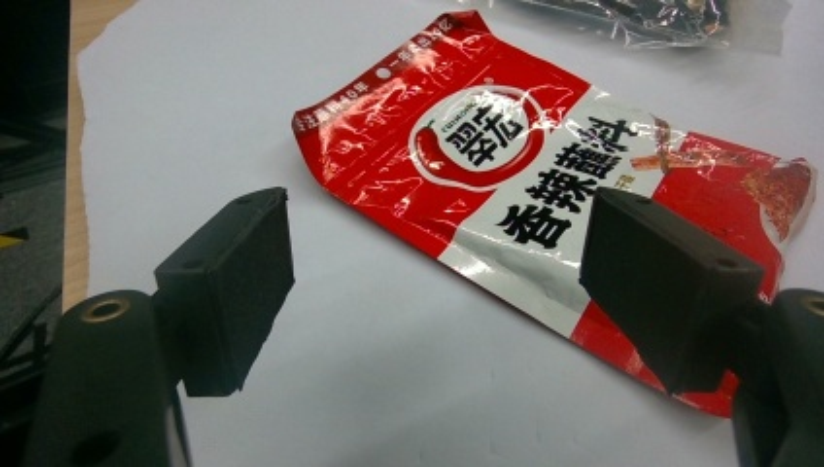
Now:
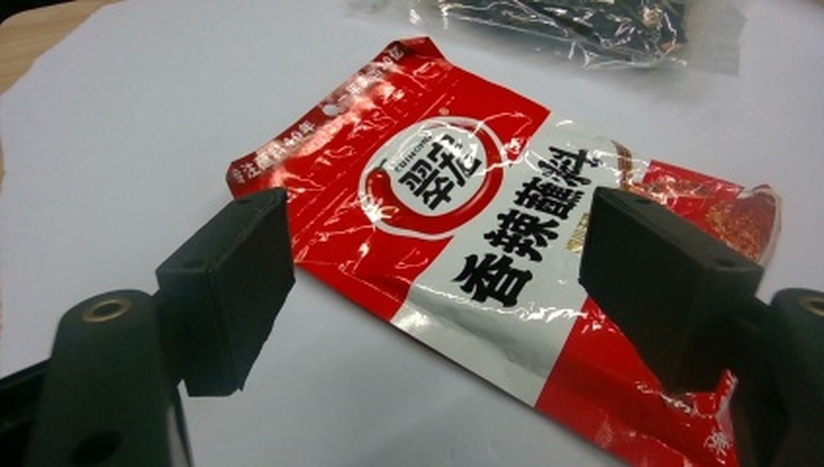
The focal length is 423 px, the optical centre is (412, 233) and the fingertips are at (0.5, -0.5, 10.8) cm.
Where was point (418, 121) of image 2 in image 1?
[465, 88]
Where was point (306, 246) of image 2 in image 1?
[360, 190]
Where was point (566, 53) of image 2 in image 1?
[609, 33]
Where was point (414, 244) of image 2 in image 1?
[461, 194]
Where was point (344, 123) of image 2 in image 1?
[395, 86]
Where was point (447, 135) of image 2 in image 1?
[491, 102]
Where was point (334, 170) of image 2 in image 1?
[386, 127]
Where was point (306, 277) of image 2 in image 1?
[360, 218]
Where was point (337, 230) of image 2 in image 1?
[388, 179]
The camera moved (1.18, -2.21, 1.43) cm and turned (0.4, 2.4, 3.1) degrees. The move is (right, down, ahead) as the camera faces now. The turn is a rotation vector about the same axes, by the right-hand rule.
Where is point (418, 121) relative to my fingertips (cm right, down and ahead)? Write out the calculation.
In image 1: (465, 88)
Lens distortion: small
Without the rotation = (465, 88) rotated by (-0.4, -2.4, -3.1) degrees = (439, 90)
Disparity in y = 90 − 121 = -31 px
Pixels from centre = 90 − 233 = -143 px
Depth = (focal length × move down − pixels from centre × move ahead) ÷ disparity = (423 × (-2.21) − (-143) × 1.43) ÷ (-31) = (-934.83 − (-204.49)) ÷ (-31) = -730.34 ÷ (-31) = 23.6 cm
Right of the camera = (x − centre x) × depth ÷ focal length = (418 − 412) × 23.6 ÷ 423 = 0.3 cm
Down from the camera = (y − centre y) × depth ÷ focal length = (121 − 233) × 23.6 ÷ 423 = -6.2 cm
From the fingertips = (right, down, depth) − fingertips = (0.3, -6.2, 23.6) − (0.5, -0.5, 10.8) = (-0.2, -5.7, 12.8) cm
Between the fingers? no
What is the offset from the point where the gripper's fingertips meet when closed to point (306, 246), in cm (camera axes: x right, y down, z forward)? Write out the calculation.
In image 1: (360, 190)
Lens distortion: small
Without the rotation = (360, 190) rotated by (-0.4, -2.4, -3.1) degrees = (340, 196)
Disparity in y = 196 − 246 = -50 px
Pixels from centre = 196 − 233 = -37 px
Depth = (focal length × move down − pixels from centre × move ahead) ÷ disparity = (423 × (-2.21) − (-37) × 1.43) ÷ (-50) = (-934.83 − (-52.91)) ÷ (-50) = -881.92 ÷ (-50) = 17.6 cm
Right of the camera = (x − centre x) × depth ÷ focal length = (306 − 412) × 17.6 ÷ 423 = -4.4 cm
Down from the camera = (y − centre y) × depth ÷ focal length = (246 − 233) × 17.6 ÷ 423 = 0.5 cm
From the fingertips = (right, down, depth) − fingertips = (-4.4, 0.5, 17.6) − (0.5, -0.5, 10.8) = (-4.9, 1.0, 6.8) cm
Between the fingers? no
